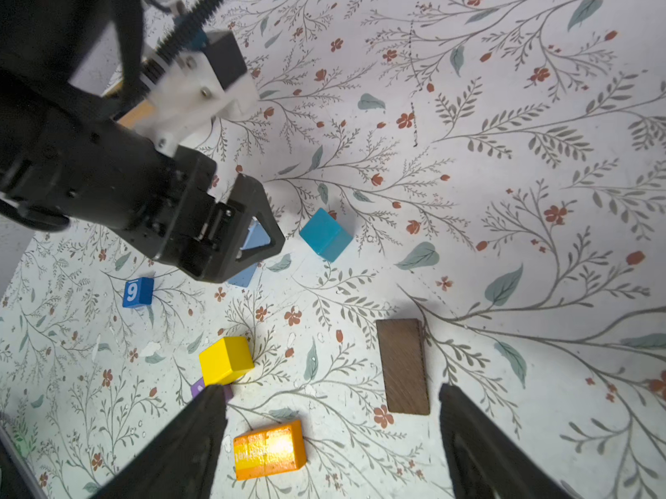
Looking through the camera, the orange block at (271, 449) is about 0.22 meters away.
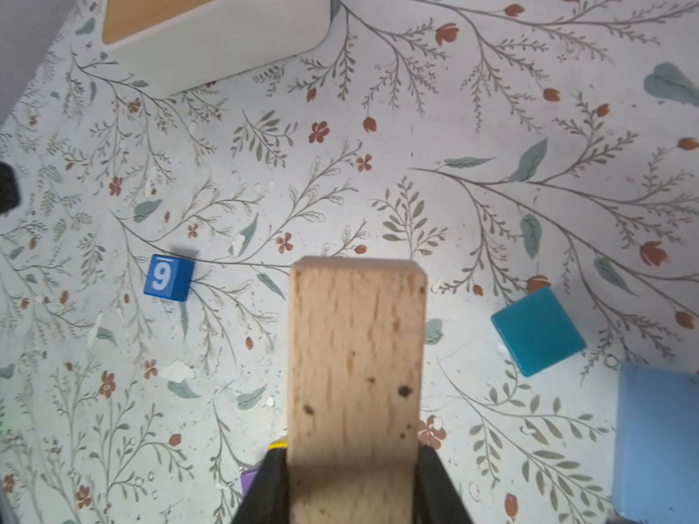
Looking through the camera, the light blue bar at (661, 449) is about 0.16 meters away.
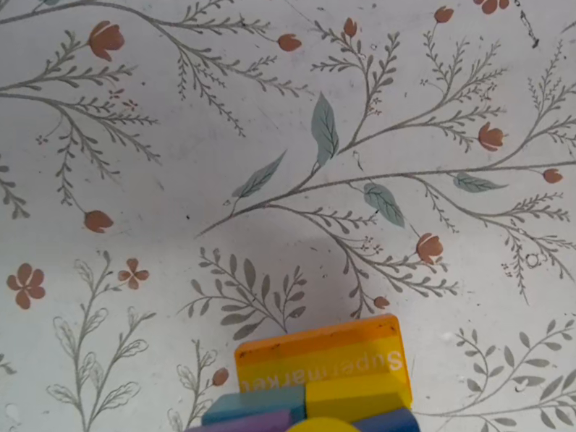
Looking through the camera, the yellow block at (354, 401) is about 0.13 meters away.
